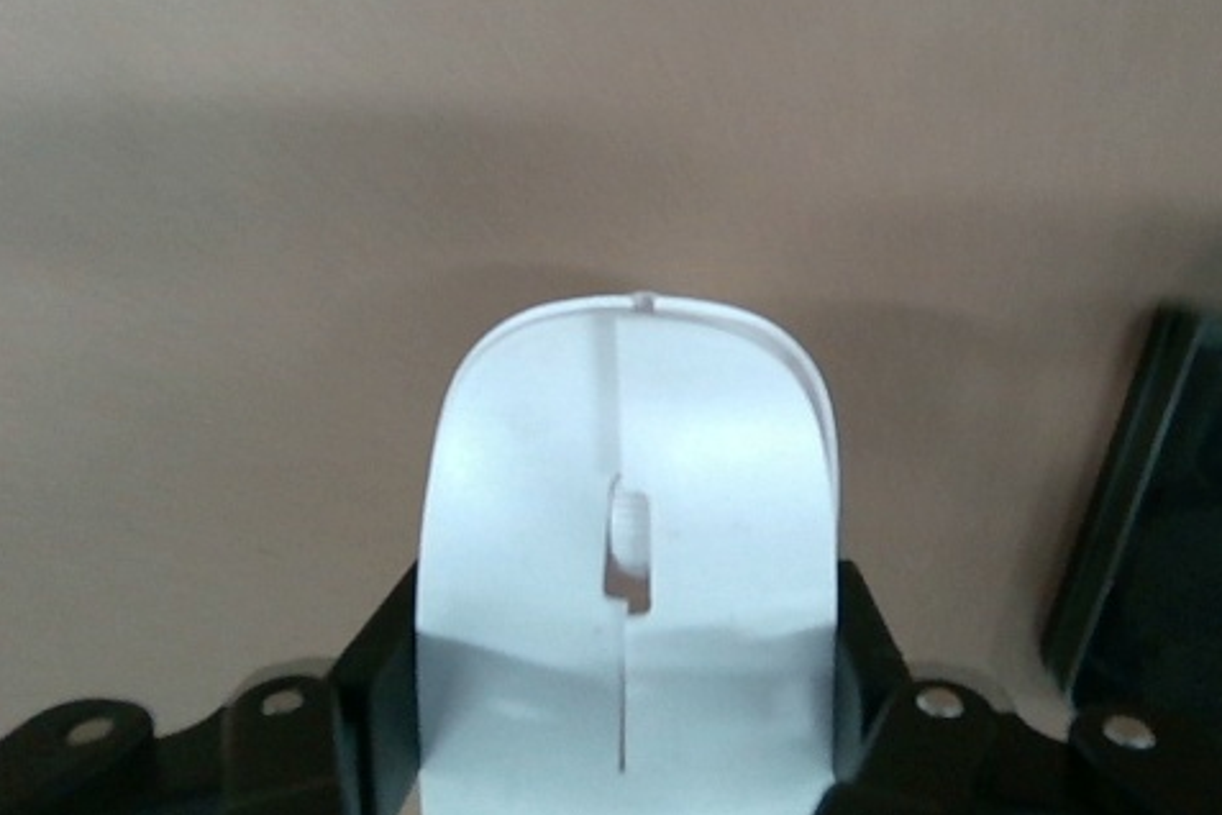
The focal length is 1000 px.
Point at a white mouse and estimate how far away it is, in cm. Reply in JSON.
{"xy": [628, 570], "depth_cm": 12.4}
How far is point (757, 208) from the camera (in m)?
0.185
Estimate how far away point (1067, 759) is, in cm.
11.1
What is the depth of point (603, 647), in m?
0.125
